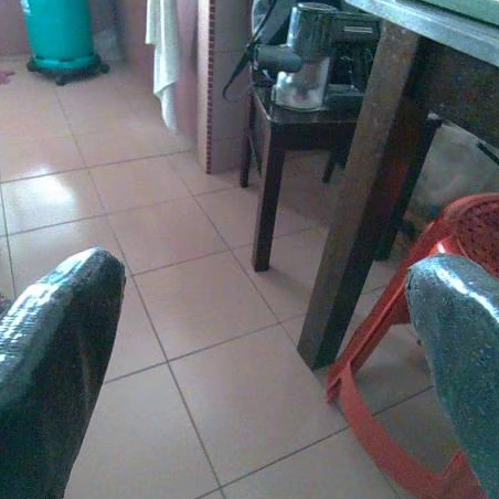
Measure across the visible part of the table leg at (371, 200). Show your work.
Physical span ≈ 8.3 cm
Endpoints: (340, 192), (394, 207)
Span in the image = √((394 - 340)² + (207 - 192)²) = 56 px
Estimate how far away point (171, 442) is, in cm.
82.2
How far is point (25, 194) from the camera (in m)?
1.324
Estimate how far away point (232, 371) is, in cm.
93.2
